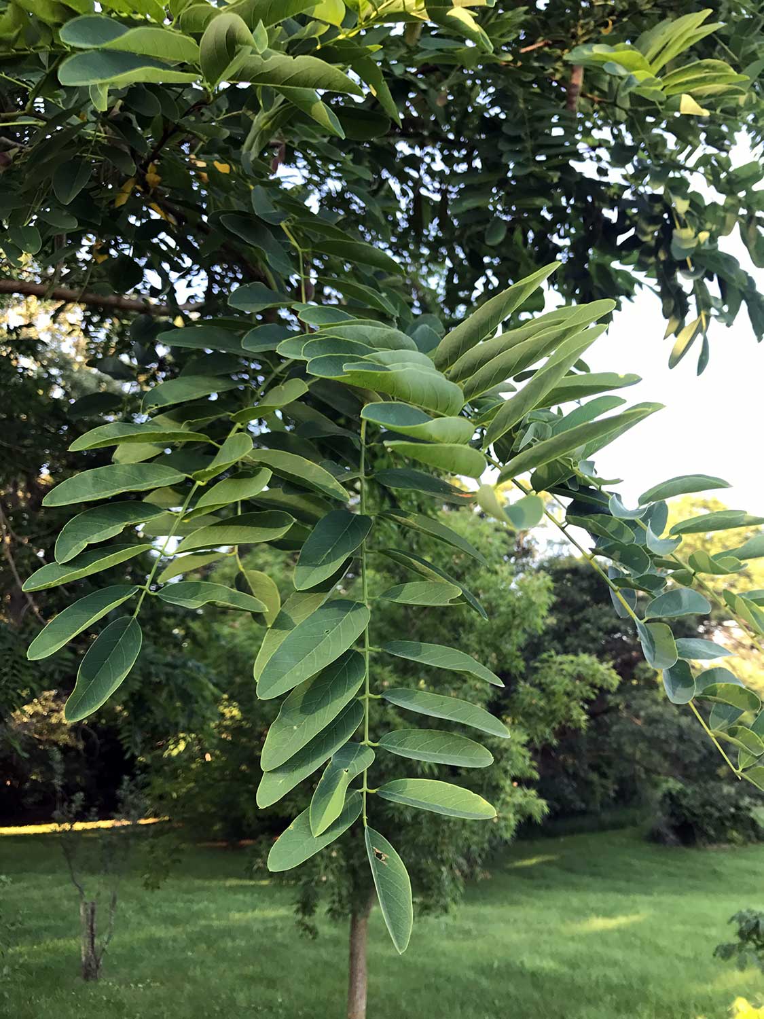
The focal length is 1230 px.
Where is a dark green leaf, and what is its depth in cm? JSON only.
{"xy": [111, 482], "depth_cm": 38.7}
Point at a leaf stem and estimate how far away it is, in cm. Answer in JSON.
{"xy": [365, 602], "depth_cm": 38.9}
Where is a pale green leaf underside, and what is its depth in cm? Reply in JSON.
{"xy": [446, 709], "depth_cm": 39.3}
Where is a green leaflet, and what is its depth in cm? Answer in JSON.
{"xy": [525, 344], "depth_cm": 34.4}
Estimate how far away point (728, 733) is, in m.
0.42
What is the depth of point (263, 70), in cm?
38.0
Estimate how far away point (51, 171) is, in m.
0.49
